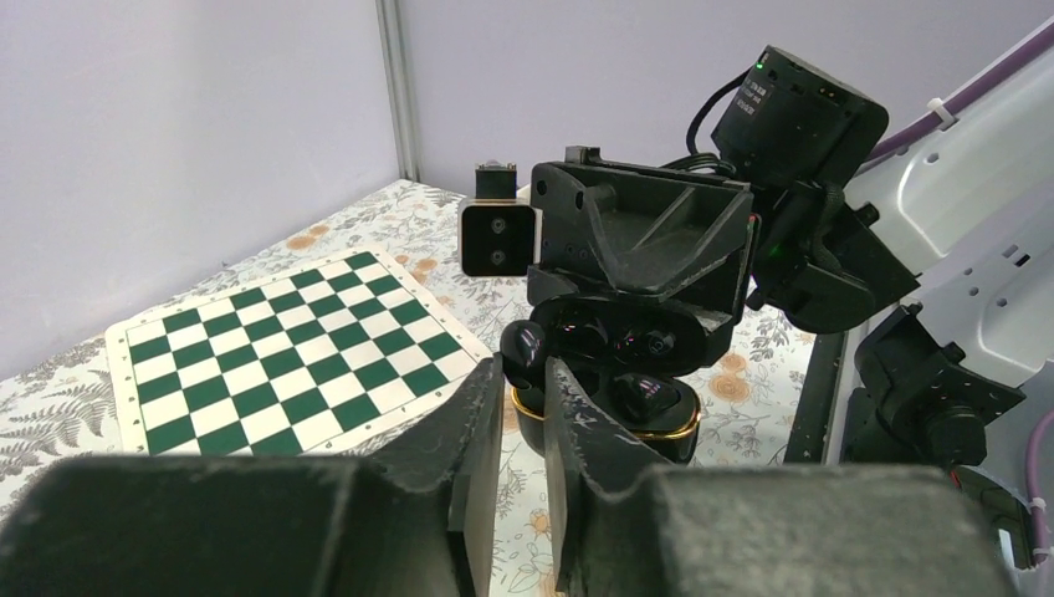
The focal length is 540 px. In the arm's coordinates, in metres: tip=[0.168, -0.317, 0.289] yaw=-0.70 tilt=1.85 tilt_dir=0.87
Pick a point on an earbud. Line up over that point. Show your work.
Earbud: pixel (525, 348)
Where the gripper would land: (521, 371)
Error right in the picture: about 0.001 m
Error up in the picture: about -0.004 m
Picture right, in the arm's axes = (cos(yaw), sin(yaw)) = (cos(-0.70), sin(-0.70)) = (0.765, -0.644)
Picture up, in the arm's axes = (-sin(yaw), cos(yaw)) = (0.644, 0.765)
Move = error right * picture right + error up * picture up = 0.001 * (0.765, -0.644) + (-0.004) * (0.644, 0.765) = (-0.002, -0.004) m
New position = tip + move = (0.168, -0.317) + (-0.002, -0.004) = (0.166, -0.321) m
Length of the move = sqrt((-0.002)^2 + (-0.004)^2) = 0.004 m
Lined up before moving (within 0.02 m)? 0.004 < 0.02, so yes
